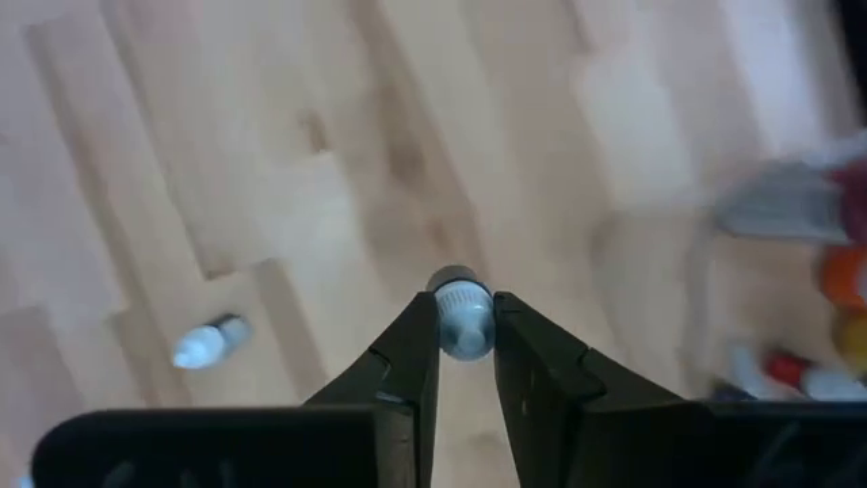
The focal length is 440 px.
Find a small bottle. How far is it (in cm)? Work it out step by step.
Location: (209, 343)
Edges: (201, 325), (219, 360)
Apparent size = sqrt((219 - 201)^2 + (360 - 325)^2) = 39 px
True size: about 1.9 cm
Distance = focal length * true size / apparent size = 440 * 1.9 / 39 = 21.4 cm
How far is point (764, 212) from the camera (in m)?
0.198
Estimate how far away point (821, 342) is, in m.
0.240
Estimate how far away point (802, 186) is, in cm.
17.9
